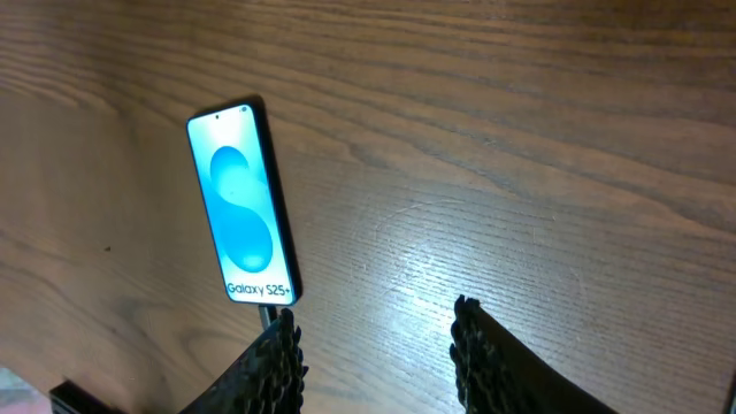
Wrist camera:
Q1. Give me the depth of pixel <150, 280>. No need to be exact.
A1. 38 cm.

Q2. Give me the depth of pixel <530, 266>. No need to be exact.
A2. 22 cm.

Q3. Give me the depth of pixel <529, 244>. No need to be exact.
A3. 21 cm.

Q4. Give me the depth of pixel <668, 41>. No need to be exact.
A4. 17 cm.

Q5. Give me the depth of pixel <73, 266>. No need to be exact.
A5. 44 cm.

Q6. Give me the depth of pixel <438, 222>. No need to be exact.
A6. 23 cm.

